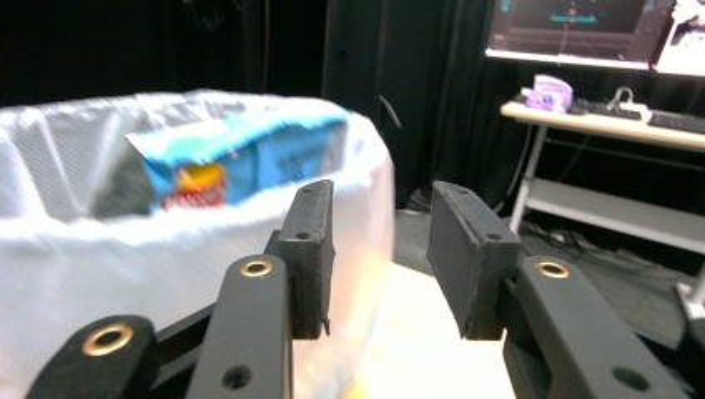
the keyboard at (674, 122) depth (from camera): 121.5 cm
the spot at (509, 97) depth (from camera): 178.0 cm
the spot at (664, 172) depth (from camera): 151.6 cm
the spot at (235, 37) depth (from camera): 134.5 cm
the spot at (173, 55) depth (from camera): 117.8 cm
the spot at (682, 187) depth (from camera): 150.5 cm
